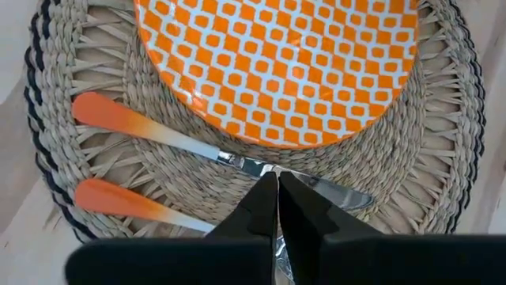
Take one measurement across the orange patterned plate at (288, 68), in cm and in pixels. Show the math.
Actual span ≈ 18.5 cm
Edges: (160, 74), (408, 74)
Span in pixels = 408 - 160 = 248 px
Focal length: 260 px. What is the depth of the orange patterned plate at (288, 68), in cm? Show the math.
Distance = focal length × actual span / span in pixels = 260 × 18.5 / 248 = 19.4 cm
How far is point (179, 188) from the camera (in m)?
0.186
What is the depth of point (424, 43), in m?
0.237
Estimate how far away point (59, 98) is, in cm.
17.4
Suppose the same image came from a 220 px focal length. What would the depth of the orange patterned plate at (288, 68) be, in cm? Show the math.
Distance = focal length × actual span / span in pixels = 220 × 18.5 / 248 = 16.4 cm
